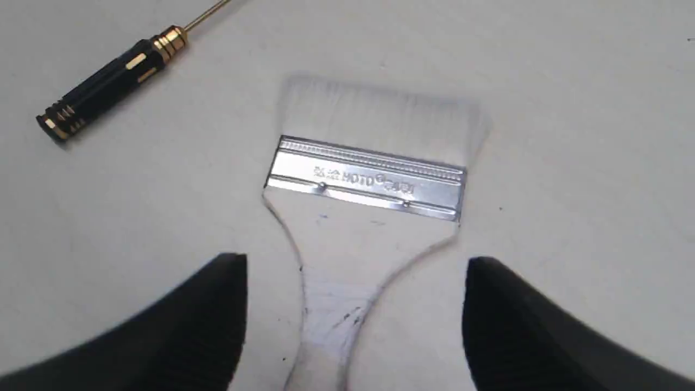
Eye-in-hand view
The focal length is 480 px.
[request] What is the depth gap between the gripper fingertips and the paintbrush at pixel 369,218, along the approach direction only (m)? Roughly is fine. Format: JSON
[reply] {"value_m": 0.11}
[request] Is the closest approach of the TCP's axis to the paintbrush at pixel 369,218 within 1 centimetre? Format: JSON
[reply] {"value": false}
